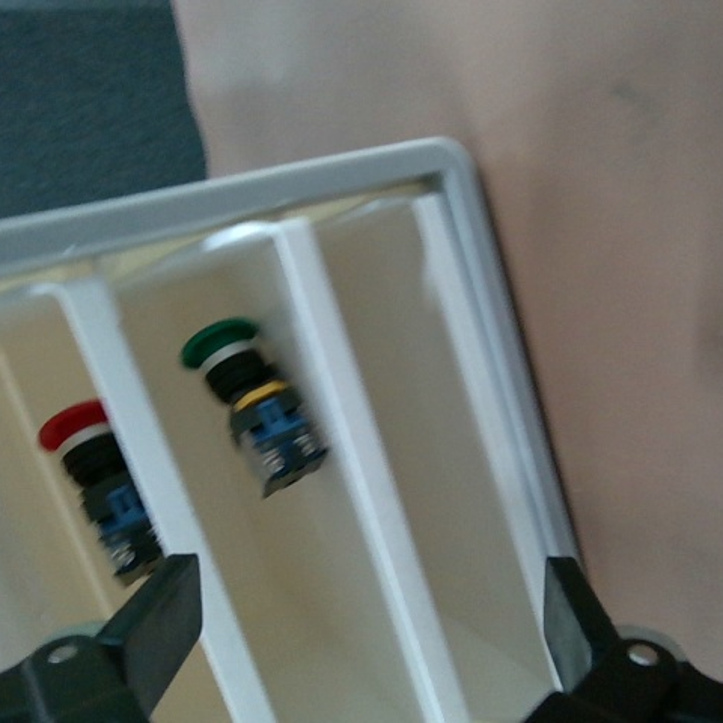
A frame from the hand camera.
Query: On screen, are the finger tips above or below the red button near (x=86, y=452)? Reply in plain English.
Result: The finger tips appear below the red button near (x=86, y=452) in the photo.
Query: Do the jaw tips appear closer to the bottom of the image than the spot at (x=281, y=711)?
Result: No.
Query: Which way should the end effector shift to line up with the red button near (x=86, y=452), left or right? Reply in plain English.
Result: The lateral correction needed for the red button near (x=86, y=452) is to the left.
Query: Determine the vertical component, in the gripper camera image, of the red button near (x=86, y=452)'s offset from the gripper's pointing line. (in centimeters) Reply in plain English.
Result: In the gripper frame, the vertical correction needed to align with the red button near (x=86, y=452) is 1.6cm up.
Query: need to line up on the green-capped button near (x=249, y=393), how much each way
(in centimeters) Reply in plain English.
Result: You point straight at the green-capped button near (x=249, y=393) after moving 6.2cm left and 4.2cm up.
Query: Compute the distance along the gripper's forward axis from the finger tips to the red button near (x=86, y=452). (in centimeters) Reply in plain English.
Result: Projected onto the approach axis, the distance from the fingertips to the red button near (x=86, y=452) comes to 9.6cm.
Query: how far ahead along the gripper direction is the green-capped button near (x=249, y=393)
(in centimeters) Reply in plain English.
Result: Along where the gripper points, the separation between its tips and the green-capped button near (x=249, y=393) is 10.0cm.
